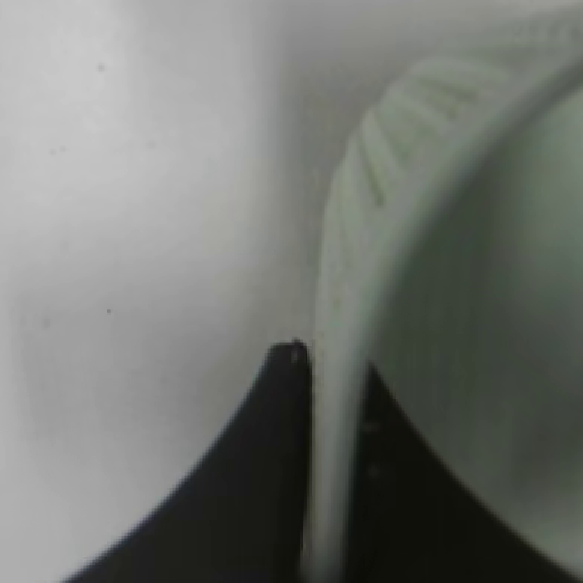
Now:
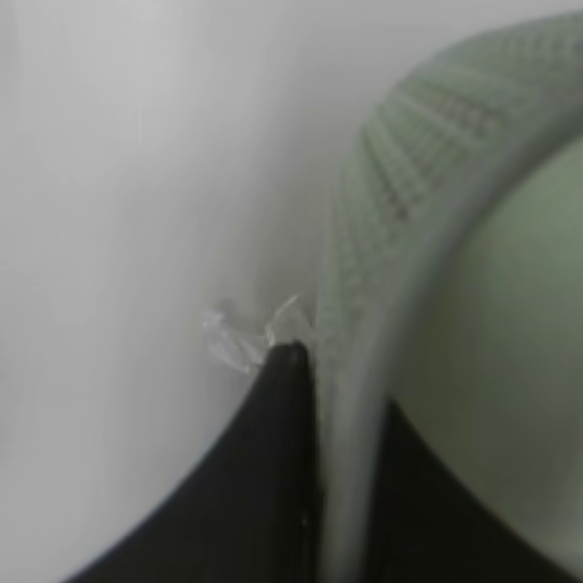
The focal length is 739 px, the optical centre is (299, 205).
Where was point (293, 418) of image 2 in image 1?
on the gripper
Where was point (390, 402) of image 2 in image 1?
on the gripper
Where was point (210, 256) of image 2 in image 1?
out of view
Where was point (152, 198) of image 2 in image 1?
out of view
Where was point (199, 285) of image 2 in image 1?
out of view
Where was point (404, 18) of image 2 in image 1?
out of view
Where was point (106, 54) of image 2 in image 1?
out of view
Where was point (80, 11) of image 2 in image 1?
out of view
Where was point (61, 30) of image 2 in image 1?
out of view
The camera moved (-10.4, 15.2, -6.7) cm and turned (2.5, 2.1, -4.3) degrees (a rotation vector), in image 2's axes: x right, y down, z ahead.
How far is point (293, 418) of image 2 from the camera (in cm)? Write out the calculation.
Match in image 1: it moves with the camera, so can't triangulate
Depth ≈ 9.4 cm
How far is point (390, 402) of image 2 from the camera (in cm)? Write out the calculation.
Match in image 1: it moves with the camera, so can't triangulate
Depth ≈ 9.8 cm
